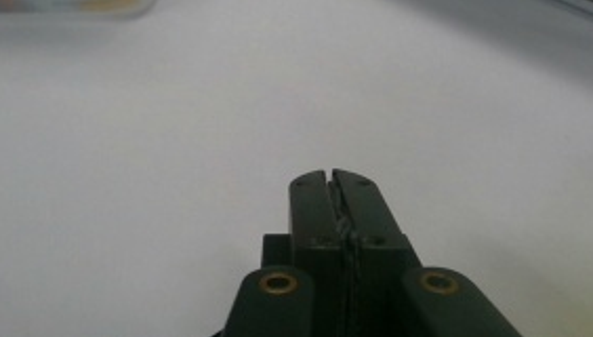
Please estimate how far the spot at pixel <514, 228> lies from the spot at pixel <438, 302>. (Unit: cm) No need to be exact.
11 centimetres
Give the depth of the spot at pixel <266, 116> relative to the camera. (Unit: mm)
197 millimetres
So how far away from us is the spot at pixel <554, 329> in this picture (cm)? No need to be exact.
14 centimetres
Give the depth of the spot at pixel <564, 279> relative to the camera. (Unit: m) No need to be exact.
0.15 metres
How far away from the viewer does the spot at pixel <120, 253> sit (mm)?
172 millimetres
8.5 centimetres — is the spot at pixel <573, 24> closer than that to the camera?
no
